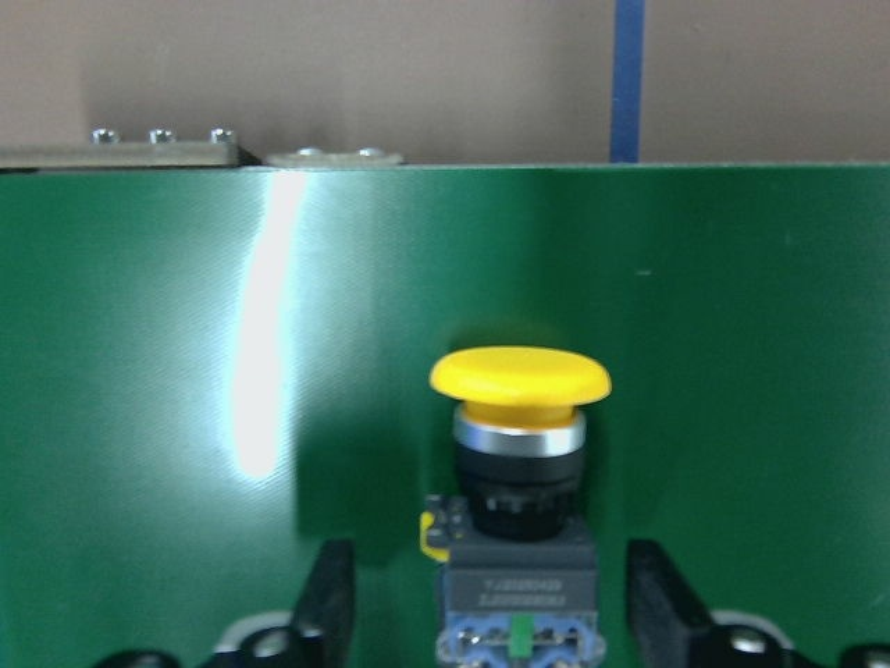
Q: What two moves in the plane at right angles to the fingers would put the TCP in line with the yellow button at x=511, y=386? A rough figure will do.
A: Move 0 centimetres to the right and 5 centimetres up to align with the yellow button at x=511, y=386.
